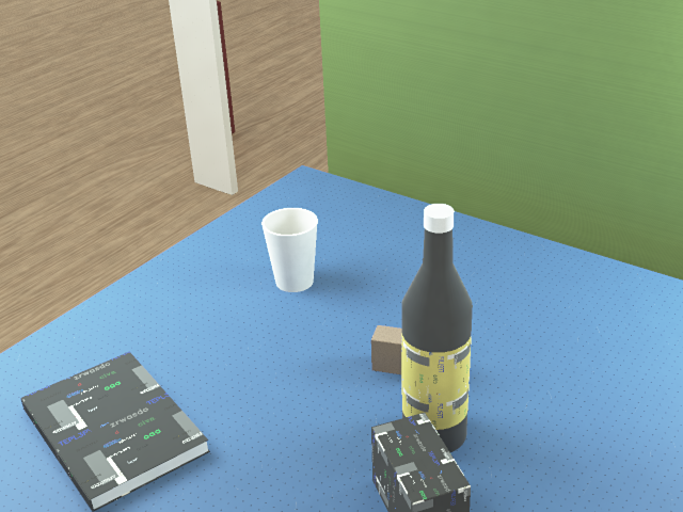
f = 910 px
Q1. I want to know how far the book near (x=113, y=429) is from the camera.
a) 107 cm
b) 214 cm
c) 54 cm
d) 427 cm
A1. a) 107 cm

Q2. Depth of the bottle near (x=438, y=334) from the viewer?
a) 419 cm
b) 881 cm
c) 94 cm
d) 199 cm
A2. c) 94 cm

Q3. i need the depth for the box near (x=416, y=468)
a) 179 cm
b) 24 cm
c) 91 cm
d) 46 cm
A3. c) 91 cm

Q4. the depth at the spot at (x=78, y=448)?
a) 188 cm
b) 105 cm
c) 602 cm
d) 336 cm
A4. b) 105 cm

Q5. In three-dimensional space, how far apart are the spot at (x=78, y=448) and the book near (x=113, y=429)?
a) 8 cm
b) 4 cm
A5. b) 4 cm

